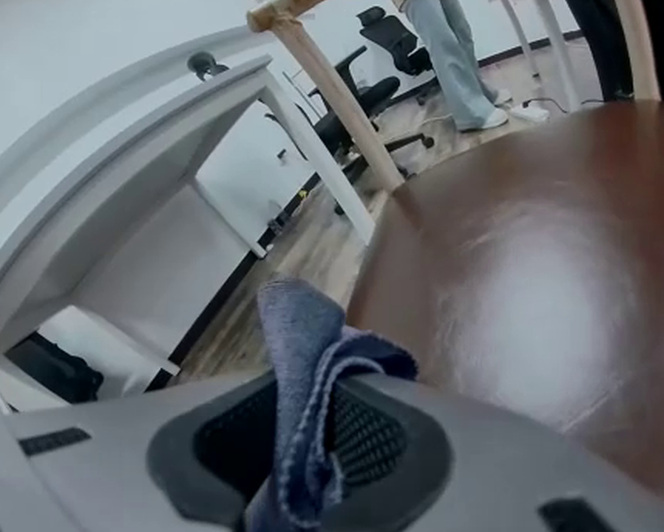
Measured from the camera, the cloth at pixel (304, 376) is 8.8 cm away.
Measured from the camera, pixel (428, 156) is 116.1 cm away.
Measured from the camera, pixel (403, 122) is 183.2 cm away.
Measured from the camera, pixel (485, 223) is 16.0 cm away.
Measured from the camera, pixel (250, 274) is 146.1 cm away.
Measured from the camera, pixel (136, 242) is 101.4 cm away.
